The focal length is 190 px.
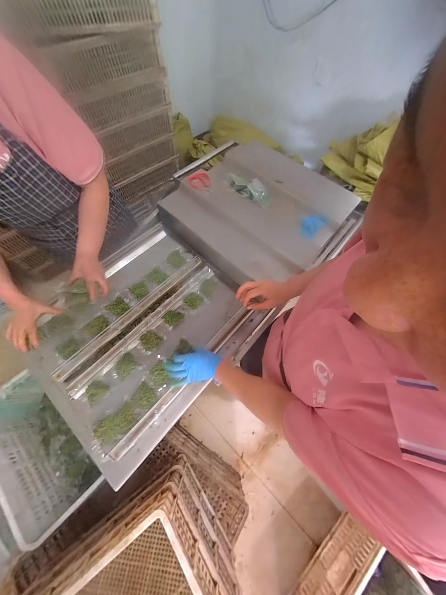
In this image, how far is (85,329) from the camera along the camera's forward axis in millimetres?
655

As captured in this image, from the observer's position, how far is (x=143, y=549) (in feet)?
1.933

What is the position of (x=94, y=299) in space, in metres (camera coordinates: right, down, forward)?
(-0.459, 0.007, 0.690)

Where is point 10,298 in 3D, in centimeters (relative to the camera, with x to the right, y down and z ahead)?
(-66.8, 0.3, 60.8)

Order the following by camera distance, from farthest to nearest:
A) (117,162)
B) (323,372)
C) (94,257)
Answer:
(117,162)
(94,257)
(323,372)

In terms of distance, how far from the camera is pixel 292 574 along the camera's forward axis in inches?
43.10

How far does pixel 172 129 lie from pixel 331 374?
204.0 centimetres

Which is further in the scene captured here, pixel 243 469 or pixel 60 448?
pixel 243 469

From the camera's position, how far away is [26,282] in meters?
1.531

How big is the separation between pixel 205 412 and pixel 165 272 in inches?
40.65

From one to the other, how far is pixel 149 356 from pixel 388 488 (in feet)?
1.950

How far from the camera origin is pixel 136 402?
1.875ft

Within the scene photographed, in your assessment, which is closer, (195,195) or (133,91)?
(195,195)

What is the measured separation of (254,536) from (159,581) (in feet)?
2.735

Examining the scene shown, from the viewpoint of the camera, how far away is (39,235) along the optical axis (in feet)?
2.174

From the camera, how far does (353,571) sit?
29.24 inches

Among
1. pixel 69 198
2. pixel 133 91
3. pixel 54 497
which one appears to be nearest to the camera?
pixel 69 198

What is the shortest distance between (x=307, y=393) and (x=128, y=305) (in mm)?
633

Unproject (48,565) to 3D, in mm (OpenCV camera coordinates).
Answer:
(-611, 941, 679)

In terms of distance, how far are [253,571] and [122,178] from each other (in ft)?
8.652

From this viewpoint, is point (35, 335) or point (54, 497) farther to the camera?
point (54, 497)

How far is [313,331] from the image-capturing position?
31.4cm

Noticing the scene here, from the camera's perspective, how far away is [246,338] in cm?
72.0
